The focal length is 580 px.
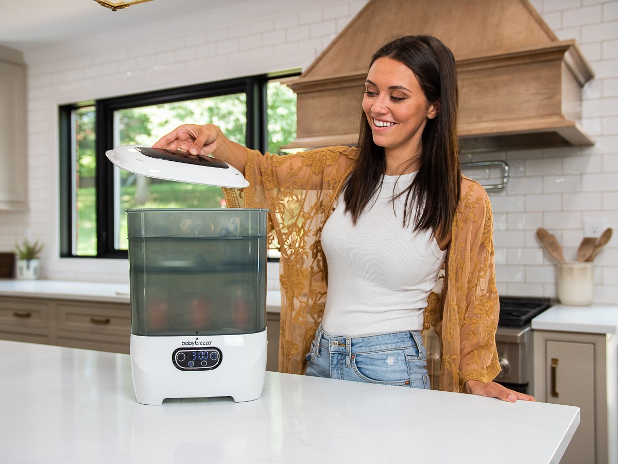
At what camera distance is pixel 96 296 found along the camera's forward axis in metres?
2.93

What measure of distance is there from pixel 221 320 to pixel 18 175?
3.55 metres

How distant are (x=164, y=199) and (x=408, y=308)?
264cm

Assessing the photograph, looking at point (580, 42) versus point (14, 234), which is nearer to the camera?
point (580, 42)

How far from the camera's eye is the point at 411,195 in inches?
52.3

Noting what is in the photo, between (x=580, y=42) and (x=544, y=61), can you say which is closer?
(x=544, y=61)

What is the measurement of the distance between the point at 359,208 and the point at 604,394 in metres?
1.17

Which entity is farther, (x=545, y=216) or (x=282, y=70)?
(x=282, y=70)

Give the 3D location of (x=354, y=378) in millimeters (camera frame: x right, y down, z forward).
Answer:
(99, 317, 1260)

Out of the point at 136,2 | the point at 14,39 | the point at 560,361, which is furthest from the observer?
the point at 14,39

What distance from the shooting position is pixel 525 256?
2527mm

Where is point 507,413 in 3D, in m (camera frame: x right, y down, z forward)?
(0.31, 0.29, 0.92)

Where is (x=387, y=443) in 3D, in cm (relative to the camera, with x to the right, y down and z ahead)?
(10, 28, 77)

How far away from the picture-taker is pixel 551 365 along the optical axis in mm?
1979

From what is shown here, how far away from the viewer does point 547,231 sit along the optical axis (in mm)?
2480

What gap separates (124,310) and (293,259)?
1677mm

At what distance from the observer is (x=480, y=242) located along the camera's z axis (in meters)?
1.35

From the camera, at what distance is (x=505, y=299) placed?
2486 mm

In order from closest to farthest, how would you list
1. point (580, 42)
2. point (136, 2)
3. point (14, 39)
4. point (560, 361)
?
point (136, 2), point (560, 361), point (580, 42), point (14, 39)

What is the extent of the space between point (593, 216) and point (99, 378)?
6.78 feet

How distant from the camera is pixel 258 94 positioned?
3.25 metres

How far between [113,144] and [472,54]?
2562mm

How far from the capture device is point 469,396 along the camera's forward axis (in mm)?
1020
